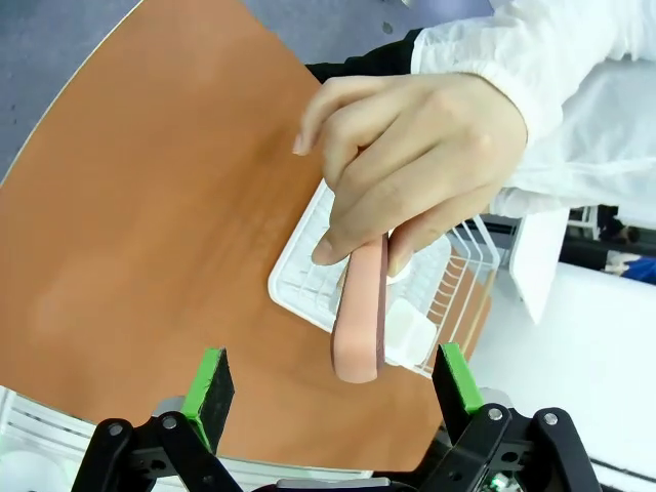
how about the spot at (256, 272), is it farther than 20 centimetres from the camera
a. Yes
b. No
a
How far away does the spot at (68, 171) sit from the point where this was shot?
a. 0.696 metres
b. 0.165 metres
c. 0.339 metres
c
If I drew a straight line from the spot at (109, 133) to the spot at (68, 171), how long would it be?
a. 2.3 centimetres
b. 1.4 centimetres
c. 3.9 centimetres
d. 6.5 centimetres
d
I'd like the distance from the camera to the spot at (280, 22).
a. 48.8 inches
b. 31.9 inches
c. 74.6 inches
a
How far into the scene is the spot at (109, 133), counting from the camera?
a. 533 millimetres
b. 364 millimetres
b
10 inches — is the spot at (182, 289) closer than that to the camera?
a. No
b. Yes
a
